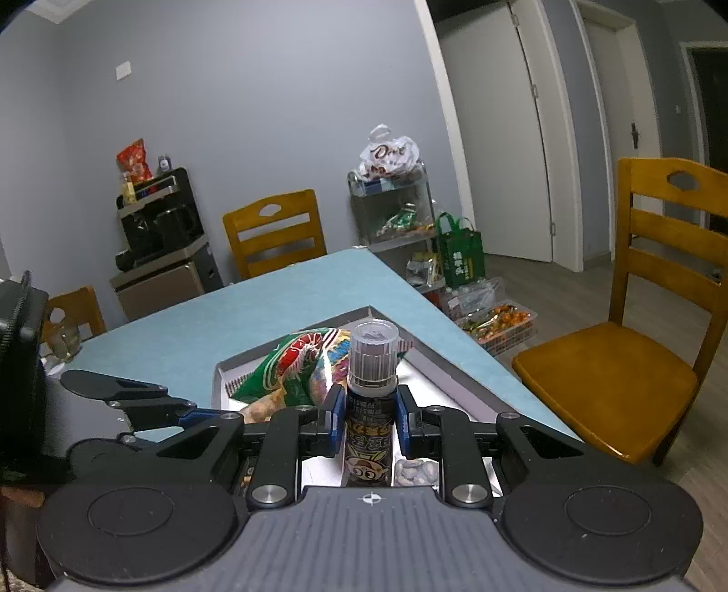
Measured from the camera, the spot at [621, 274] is 78 centimetres away.
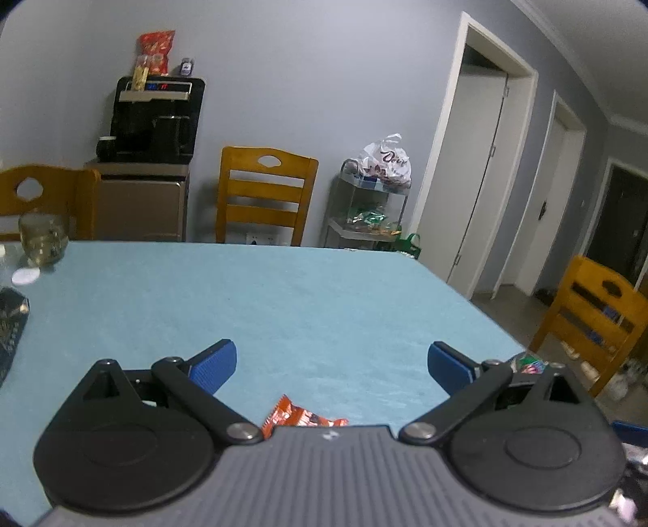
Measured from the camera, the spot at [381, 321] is 48 centimetres away.
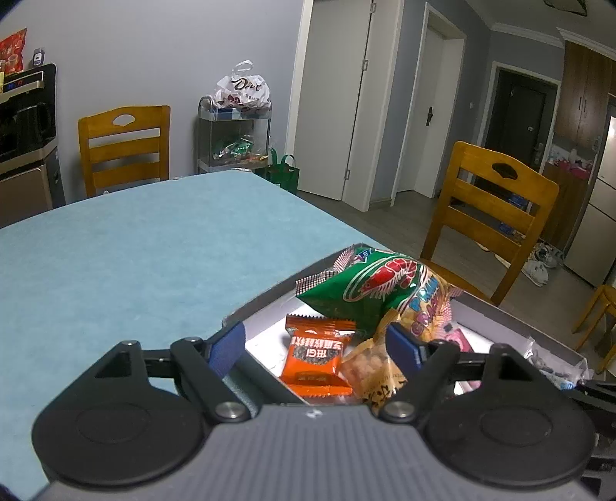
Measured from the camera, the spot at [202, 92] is 122 centimetres away.
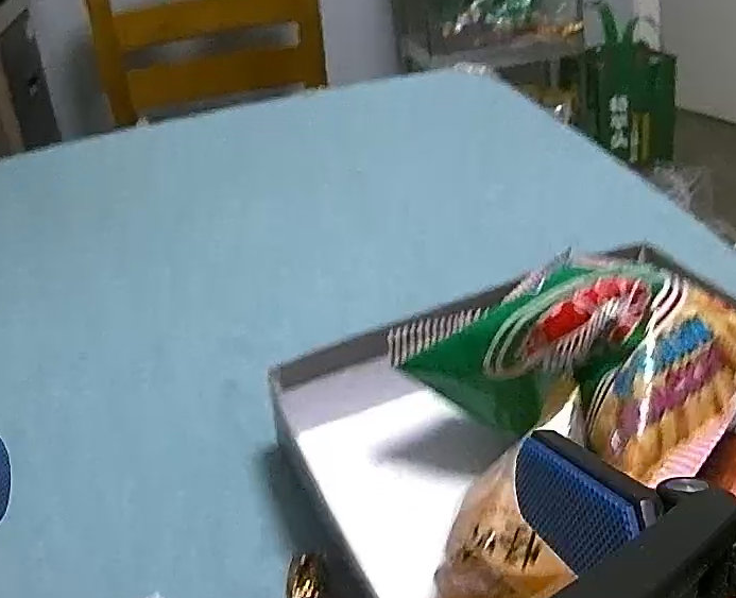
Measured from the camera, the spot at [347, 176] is 57 centimetres away.
